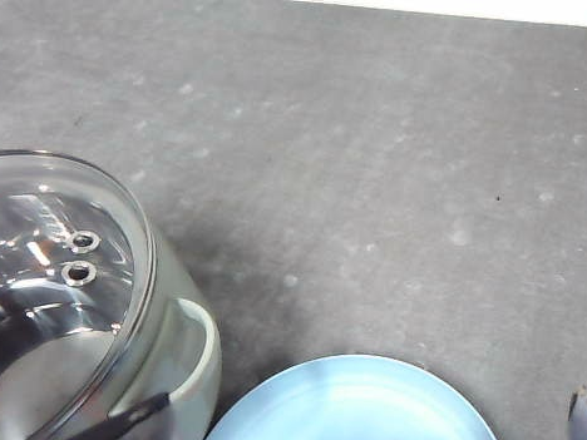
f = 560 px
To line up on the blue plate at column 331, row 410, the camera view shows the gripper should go down.
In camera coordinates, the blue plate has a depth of 38.8cm.
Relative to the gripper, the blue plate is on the left.
